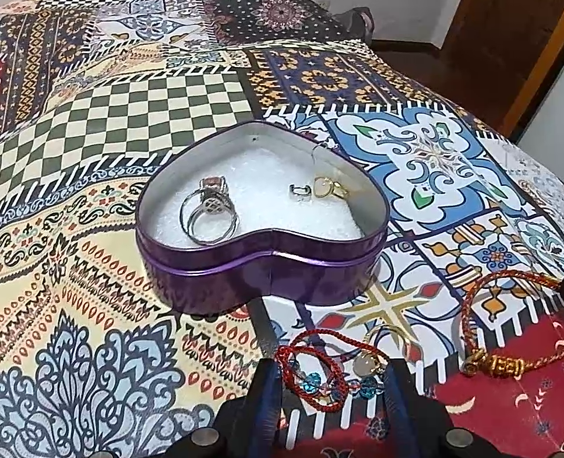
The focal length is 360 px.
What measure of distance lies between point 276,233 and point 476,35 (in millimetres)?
2121

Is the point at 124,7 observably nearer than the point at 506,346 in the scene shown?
No

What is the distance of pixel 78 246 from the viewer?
15.5 cm

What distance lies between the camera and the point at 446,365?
0.121 metres

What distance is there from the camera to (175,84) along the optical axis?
26.1 cm

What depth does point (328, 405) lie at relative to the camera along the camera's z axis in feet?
0.372

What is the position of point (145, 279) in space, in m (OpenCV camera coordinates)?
(-0.060, 0.020, 0.148)

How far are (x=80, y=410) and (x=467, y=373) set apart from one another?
0.502 ft

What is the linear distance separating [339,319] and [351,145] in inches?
5.44

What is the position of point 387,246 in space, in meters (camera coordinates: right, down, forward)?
(0.052, 0.008, 0.172)

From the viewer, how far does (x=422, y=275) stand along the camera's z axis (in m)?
0.156

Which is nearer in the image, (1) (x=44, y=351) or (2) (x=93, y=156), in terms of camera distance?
(1) (x=44, y=351)

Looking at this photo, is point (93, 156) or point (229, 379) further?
point (93, 156)

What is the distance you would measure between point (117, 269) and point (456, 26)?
2.261 meters

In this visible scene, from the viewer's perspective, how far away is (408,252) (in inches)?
6.60

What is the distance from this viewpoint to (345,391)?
0.117m

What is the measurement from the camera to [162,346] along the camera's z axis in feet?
0.410

